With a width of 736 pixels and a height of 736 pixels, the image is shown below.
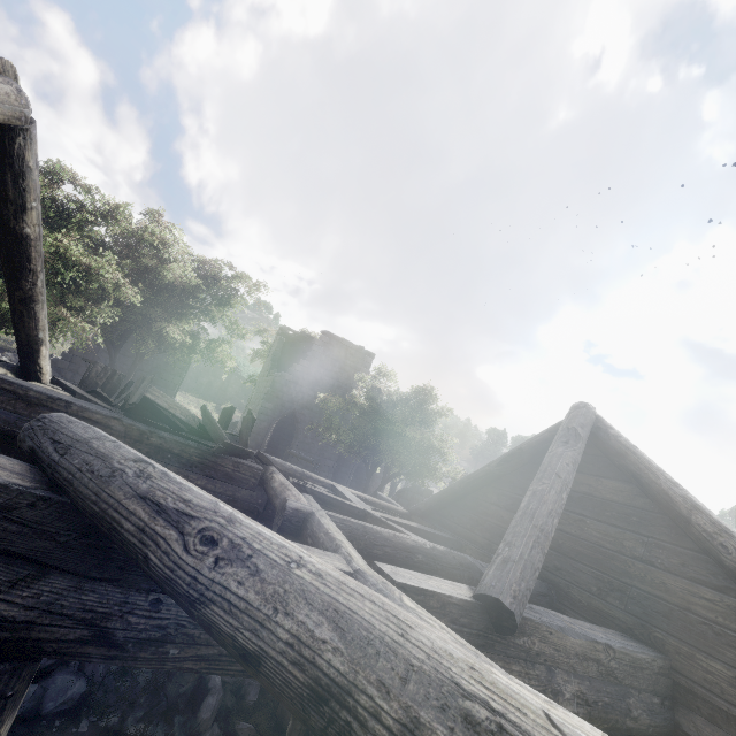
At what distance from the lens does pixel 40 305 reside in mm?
5777

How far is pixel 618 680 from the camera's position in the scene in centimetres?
407

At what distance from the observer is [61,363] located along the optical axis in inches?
722

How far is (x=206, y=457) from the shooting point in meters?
6.20

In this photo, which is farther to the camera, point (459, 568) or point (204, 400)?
point (204, 400)

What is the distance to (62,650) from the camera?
2.16 metres

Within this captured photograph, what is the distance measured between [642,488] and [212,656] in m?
5.98

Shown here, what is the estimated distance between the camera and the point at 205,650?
245 cm

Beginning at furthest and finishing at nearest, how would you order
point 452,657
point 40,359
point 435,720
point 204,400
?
point 204,400, point 40,359, point 452,657, point 435,720

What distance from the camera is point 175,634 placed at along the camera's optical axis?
2.38m

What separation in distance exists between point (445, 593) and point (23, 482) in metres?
3.30

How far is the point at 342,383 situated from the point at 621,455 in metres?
19.9

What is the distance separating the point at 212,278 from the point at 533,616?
52.8ft

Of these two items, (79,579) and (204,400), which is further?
(204,400)

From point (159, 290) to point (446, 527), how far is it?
14.0 m

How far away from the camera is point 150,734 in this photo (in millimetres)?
5422

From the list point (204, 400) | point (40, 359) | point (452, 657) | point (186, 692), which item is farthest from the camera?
point (204, 400)

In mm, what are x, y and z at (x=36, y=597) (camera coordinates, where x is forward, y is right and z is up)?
(2104, -1896, -1311)

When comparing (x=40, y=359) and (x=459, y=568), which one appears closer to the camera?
(x=459, y=568)

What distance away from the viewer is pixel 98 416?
567 cm

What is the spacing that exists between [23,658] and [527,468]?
765cm

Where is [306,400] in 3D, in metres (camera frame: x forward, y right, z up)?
(23.81, -3.98, -2.12)

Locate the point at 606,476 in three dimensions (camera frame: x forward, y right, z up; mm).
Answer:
(6148, 3987, -1816)
